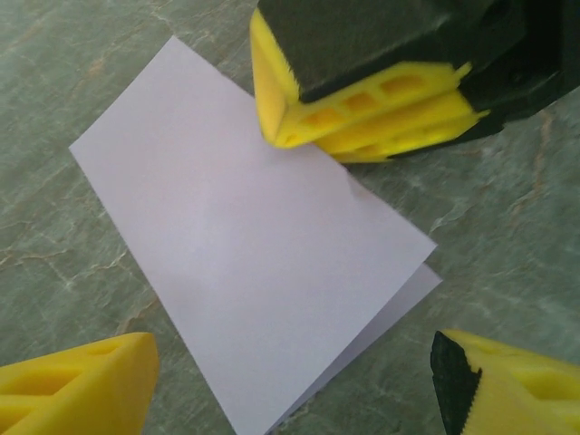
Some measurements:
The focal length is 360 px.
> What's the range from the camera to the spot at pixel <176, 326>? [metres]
0.153 metres
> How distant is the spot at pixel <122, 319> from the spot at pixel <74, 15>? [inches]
10.7 inches
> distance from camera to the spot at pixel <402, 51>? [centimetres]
7.3 centimetres
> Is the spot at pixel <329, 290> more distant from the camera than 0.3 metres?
no
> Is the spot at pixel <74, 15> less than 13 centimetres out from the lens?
no
